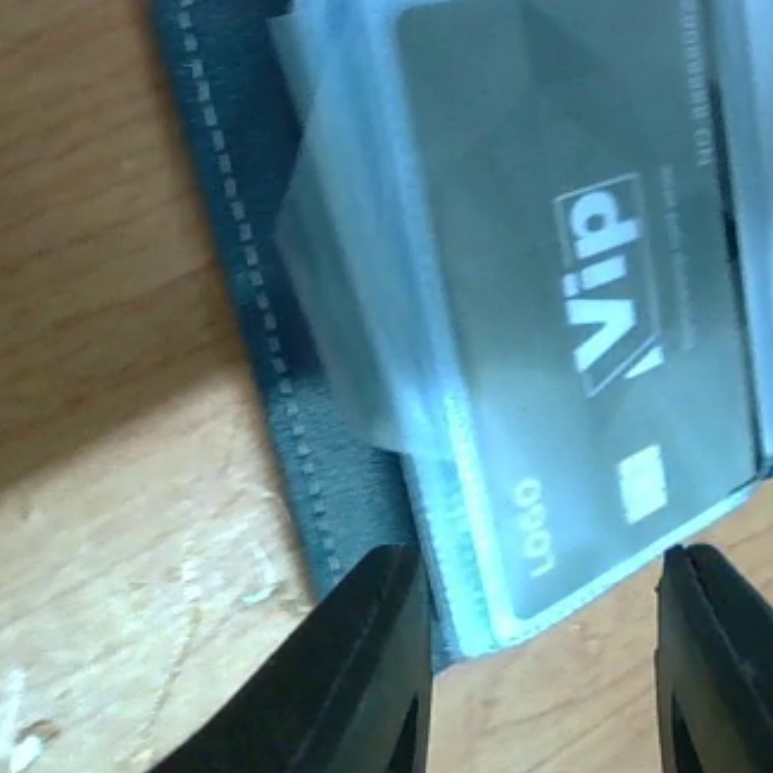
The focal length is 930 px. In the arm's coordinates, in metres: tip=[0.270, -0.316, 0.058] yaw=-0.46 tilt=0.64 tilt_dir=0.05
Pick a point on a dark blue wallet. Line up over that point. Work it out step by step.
Dark blue wallet: at (348, 495)
Where the gripper would land: (404, 498)
Error right in the picture ≈ -0.004 m
Error up in the picture ≈ -0.002 m
Picture right, in the arm's axes = (cos(yaw), sin(yaw)) = (cos(-0.46), sin(-0.46)) = (0.896, -0.444)
Picture up, in the arm's axes = (-sin(yaw), cos(yaw)) = (0.444, 0.896)
Move = error right × picture right + error up × picture up = -0.004 × (0.896, -0.444) + (-0.002) × (0.444, 0.896) = (-0.004, 0.000) m
Target = tip + move = (0.270, -0.316) + (-0.004, 0.000) = (0.266, -0.316) m
Distance to move = √((-0.004)² + 0.000²) = 0.004 m
Already lined up (within 0.02 m)? 0.004 < 0.02, so yes
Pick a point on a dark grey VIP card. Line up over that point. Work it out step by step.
Dark grey VIP card: at (560, 98)
Where the gripper would land: (404, 498)
Error right in the picture ≈ 0.023 m
Error up in the picture ≈ 0.053 m
Picture right, in the arm's axes = (cos(yaw), sin(yaw)) = (cos(-0.46), sin(-0.46)) = (0.896, -0.444)
Picture up, in the arm's axes = (-sin(yaw), cos(yaw)) = (0.444, 0.896)
Move = error right × picture right + error up × picture up = 0.023 × (0.896, -0.444) + 0.053 × (0.444, 0.896) = (0.044, 0.037) m
Target = tip + move = (0.270, -0.316) + (0.044, 0.037) = (0.314, -0.279) m
Distance to move = √(0.044² + 0.037²) = 0.057 m
Already lined up (within 0.02 m)? 0.057 ≥ 0.02, so no
